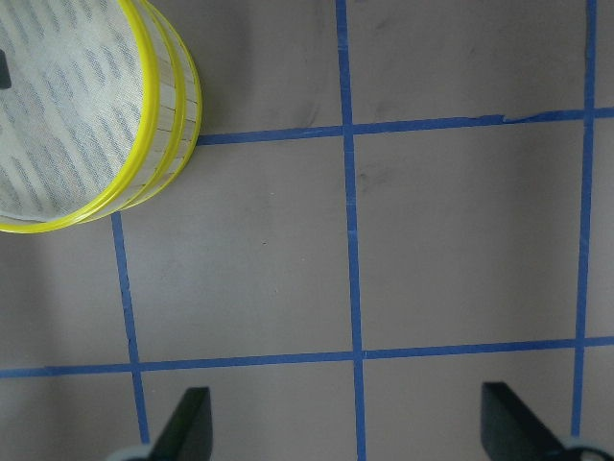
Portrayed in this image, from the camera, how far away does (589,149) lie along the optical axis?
436 mm

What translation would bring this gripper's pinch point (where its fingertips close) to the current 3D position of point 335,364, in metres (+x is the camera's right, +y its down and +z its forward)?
(0.013, 0.088, 0.320)

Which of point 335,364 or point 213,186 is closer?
point 213,186

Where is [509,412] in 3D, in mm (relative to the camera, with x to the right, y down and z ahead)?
(56, 52, 125)

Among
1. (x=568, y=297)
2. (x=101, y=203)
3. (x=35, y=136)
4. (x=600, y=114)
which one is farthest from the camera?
(x=568, y=297)

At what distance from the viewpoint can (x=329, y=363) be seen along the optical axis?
0.480 metres

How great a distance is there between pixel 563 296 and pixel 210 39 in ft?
1.446

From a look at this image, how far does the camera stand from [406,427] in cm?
49.1

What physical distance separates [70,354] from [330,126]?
373 mm

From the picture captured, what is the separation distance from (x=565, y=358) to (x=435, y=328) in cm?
14.5

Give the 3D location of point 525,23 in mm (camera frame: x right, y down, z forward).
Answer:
(201, -192, 417)

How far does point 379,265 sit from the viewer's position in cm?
46.0

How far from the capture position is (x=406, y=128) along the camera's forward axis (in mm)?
435

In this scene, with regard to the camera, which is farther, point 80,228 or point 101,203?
point 80,228

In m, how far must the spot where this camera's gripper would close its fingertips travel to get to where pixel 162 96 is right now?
0.262

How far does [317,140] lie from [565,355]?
34.9 cm

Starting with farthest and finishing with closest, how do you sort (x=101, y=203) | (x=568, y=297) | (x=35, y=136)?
(x=568, y=297), (x=35, y=136), (x=101, y=203)

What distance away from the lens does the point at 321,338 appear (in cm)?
47.5

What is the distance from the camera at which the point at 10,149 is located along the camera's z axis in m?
0.360

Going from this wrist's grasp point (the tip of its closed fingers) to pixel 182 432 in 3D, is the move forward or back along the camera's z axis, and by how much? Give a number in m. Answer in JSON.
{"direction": "back", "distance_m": 0.044}

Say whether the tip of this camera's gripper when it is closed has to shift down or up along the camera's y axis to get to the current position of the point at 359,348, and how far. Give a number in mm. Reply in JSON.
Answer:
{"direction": "down", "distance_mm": 69}

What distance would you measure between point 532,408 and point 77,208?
0.501 metres

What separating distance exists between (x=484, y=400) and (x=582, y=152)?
1.256 ft

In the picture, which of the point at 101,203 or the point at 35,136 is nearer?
the point at 101,203

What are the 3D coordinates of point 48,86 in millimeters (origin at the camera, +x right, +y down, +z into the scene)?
(-210, -112, 351)

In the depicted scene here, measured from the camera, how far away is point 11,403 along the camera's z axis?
19.52 inches

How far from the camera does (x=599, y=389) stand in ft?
1.572
